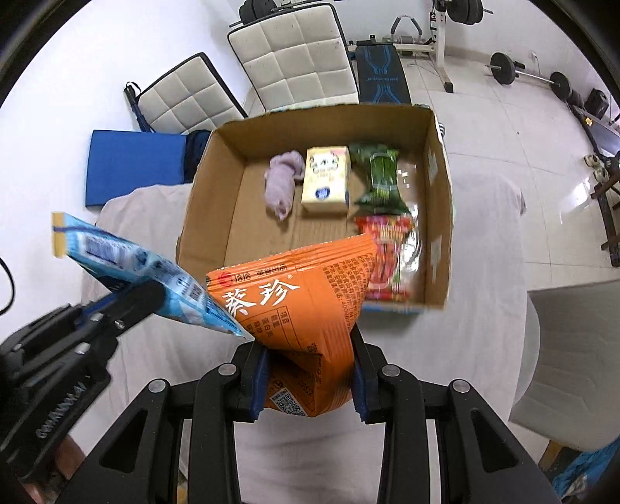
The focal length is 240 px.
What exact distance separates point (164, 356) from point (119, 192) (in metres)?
0.600

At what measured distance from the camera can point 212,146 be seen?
1.000 ft

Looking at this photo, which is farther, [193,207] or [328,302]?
[193,207]

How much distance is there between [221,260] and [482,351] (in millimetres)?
395

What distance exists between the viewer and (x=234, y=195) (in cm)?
37.1

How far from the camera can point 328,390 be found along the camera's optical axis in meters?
0.086

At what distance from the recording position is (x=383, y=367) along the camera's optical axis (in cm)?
7.6

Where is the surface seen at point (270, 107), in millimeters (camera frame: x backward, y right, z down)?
(-800, -172, -614)

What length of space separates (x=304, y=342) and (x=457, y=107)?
159.0cm

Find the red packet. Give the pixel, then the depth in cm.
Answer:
[388,256], 31.0 cm

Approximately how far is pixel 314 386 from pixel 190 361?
0.313 m

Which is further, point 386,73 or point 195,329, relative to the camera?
point 386,73

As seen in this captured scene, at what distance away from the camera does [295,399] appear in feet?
0.295

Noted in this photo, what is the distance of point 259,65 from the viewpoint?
2.012 feet

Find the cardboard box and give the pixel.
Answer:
[438, 186]

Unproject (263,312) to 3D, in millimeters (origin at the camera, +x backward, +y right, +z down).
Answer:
(-78, -17, 17)

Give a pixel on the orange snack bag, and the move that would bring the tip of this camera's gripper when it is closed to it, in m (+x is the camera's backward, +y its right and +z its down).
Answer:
[295,310], offset (0.049, -0.007, -0.020)

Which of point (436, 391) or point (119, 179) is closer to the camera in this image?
point (436, 391)

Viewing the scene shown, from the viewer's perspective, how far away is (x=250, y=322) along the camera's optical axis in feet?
0.257

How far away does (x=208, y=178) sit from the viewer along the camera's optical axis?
0.307 meters
